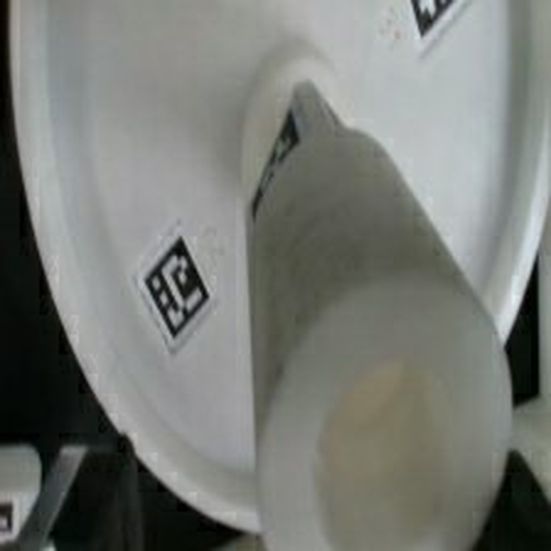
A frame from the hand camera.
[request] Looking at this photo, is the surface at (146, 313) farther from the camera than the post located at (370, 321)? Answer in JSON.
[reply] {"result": true}
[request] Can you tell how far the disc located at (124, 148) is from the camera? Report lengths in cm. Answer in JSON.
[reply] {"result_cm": 15.5}
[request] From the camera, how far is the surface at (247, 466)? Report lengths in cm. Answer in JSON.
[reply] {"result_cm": 19.2}
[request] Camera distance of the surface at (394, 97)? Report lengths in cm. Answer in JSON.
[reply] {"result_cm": 15.8}
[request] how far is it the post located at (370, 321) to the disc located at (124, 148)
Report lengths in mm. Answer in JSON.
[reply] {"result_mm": 123}
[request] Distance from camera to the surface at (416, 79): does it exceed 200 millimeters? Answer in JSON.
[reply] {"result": false}
